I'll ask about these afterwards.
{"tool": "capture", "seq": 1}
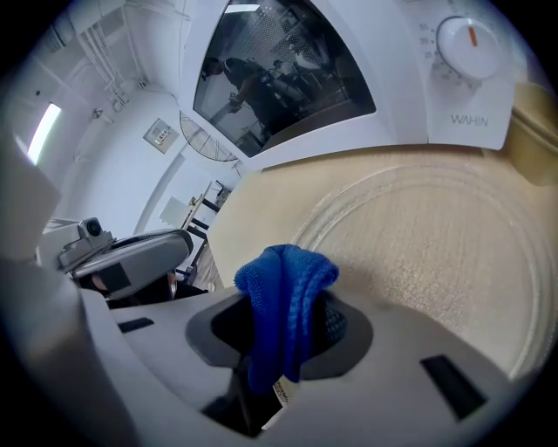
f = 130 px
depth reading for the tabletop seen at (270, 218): 0.208 m.
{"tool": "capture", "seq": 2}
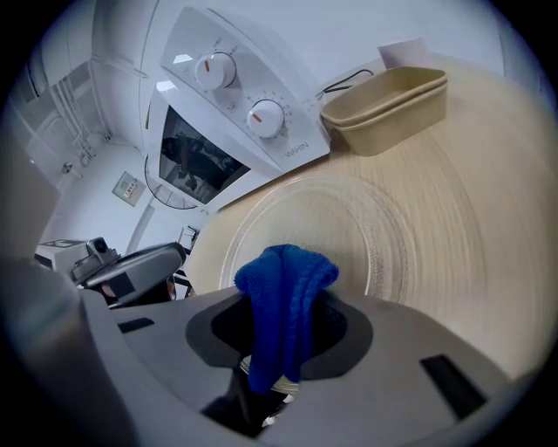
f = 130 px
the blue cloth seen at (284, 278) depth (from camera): 0.088 m.
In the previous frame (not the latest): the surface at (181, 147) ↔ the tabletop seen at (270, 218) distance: 2.944 m.
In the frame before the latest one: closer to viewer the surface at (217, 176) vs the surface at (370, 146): The surface at (370, 146).
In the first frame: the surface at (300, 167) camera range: 0.227 m.
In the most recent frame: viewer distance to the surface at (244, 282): 0.083 m.
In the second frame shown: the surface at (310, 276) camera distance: 0.083 m.
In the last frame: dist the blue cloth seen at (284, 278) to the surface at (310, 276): 0.018 m.
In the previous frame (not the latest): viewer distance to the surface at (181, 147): 1.990 m.
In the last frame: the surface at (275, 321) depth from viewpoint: 0.074 m.
